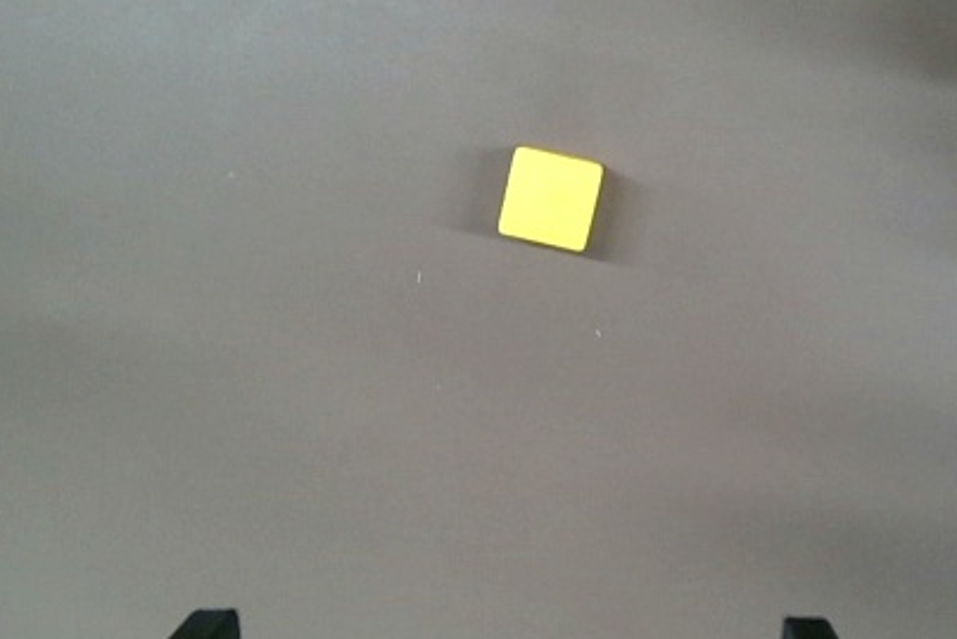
The block — how wide is it in reality?
=> Around 5.0 cm across.
Tell me the distance from the viewpoint to the block.
=> Around 50.9 cm.
